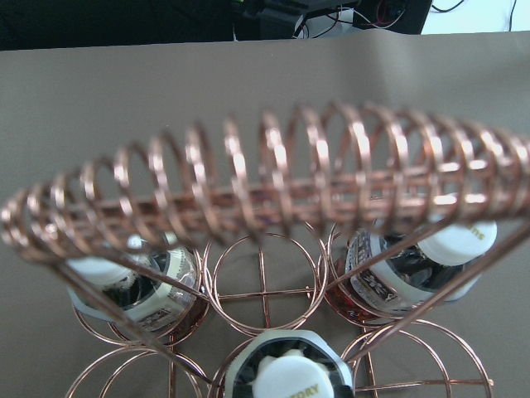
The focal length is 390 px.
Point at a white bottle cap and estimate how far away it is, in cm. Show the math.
Location: (290, 377)
Edges: (257, 373), (329, 373)
Size in pixels = 329 - 257 = 72 px
True size ~ 2.9 cm
Distance = focal length * true size / size in pixels = 390 * 2.9 / 72 = 15.7 cm
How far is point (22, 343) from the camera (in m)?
0.347
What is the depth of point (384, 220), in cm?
10.8
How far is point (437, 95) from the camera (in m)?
0.467
